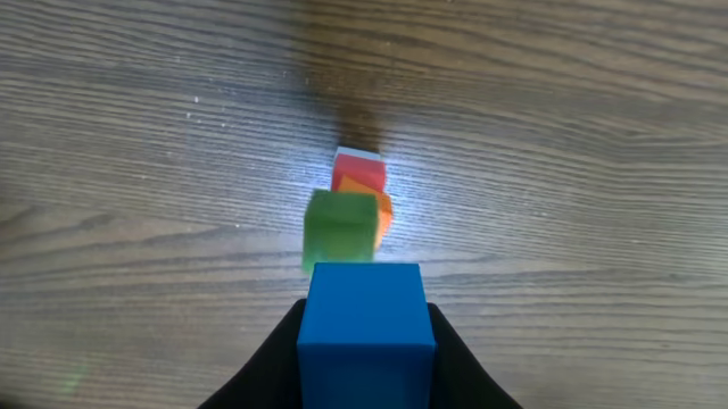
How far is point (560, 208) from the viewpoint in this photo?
0.236 meters

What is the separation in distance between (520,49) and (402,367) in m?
0.194

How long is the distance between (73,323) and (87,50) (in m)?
0.194

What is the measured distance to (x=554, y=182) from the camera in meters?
0.230

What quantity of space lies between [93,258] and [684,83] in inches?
15.06

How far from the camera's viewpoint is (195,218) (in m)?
0.241

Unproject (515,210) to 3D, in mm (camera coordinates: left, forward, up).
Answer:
(-98, 237, -1)

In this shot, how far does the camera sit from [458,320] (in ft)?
0.878

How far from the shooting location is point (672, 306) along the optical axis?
0.262 metres

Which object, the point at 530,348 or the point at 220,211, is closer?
the point at 220,211

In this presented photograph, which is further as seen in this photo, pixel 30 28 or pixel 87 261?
pixel 87 261

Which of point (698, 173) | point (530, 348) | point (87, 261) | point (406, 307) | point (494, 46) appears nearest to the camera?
point (406, 307)

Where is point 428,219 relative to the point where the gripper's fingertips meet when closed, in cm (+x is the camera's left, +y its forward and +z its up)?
(-4.2, 14.0, 2.3)

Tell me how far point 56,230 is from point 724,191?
429mm

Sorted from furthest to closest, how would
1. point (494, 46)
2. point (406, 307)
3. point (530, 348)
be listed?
point (530, 348), point (494, 46), point (406, 307)

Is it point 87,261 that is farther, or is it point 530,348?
point 530,348

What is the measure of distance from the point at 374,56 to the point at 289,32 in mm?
48

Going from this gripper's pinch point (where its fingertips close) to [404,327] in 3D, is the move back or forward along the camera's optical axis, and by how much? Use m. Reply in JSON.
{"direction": "back", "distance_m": 0.028}

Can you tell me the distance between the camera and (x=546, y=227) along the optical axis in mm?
241

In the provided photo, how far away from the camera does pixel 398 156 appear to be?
8.87 inches

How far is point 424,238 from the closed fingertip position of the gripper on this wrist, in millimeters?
151

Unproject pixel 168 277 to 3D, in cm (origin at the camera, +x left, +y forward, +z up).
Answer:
(13.4, 25.7, -4.8)

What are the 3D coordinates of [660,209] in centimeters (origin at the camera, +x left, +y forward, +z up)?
(-19.0, 23.5, -0.1)

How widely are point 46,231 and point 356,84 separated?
0.743 feet

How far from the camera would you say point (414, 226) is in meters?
0.242

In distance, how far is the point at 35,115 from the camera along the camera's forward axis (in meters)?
0.219

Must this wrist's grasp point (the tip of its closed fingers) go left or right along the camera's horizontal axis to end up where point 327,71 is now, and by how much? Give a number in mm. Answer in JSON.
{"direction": "left", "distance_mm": 20}
